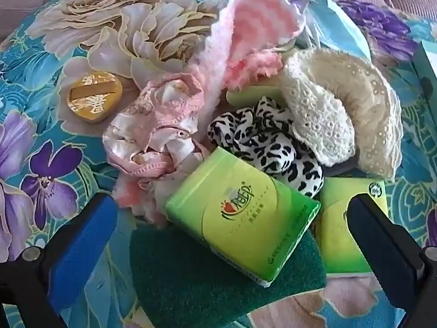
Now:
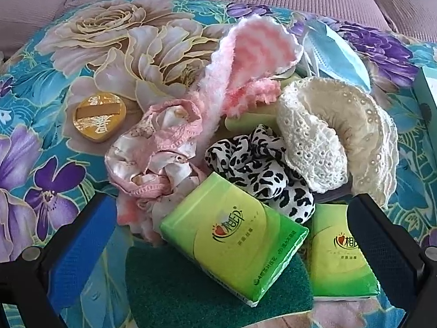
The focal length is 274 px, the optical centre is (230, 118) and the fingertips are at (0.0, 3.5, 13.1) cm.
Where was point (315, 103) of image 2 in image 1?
[319, 74]
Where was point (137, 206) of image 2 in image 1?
[139, 186]
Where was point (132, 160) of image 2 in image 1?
[131, 138]
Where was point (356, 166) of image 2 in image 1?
[363, 138]
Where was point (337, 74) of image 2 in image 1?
[338, 47]
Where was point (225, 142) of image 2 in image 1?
[228, 116]
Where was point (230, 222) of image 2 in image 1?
[240, 199]
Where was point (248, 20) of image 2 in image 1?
out of view
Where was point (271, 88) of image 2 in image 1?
[272, 60]
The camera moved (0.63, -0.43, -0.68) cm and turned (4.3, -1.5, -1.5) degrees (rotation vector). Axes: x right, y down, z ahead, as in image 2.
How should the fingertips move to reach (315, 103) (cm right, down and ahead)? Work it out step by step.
In image 1: (319, 74)
Lens distortion: small
Corrected for the turn = (319, 74) rotated by (-4.3, 1.5, 1.5) degrees = (327, 97)
Disparity in x = 327 - 315 = 12 px
Pixels from centre = 327 - 230 = 97 px
Depth = (focal length * move right - pixels from centre * move ahead) / disparity = (274 * 0.63 - 97 * (-0.68)) / 12 = (172.62 - (-65.96)) / 12 = 238.58 / 12 = 19.9 cm
Right of the camera ≈ 6.4 cm
Down from the camera ≈ -1.1 cm
From the fingertips = (right, down, depth) - fingertips = (6.4, -1.1, 19.9) - (0.0, 3.5, 13.1) = (6.4, -4.6, 6.8) cm
Would the fingertips close on that exact spot? no
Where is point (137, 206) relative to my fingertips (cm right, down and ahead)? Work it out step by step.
In image 1: (139, 186)
Lens distortion: too large to triangulate
Depth by eye ≈ 16.3 cm
Right of the camera ≈ -5.9 cm
Down from the camera ≈ 5.7 cm
From the fingertips = (right, down, depth) - fingertips = (-5.9, 5.7, 16.3) - (0.0, 3.5, 13.1) = (-5.9, 2.2, 3.2) cm
Would the fingertips close on that exact spot? no
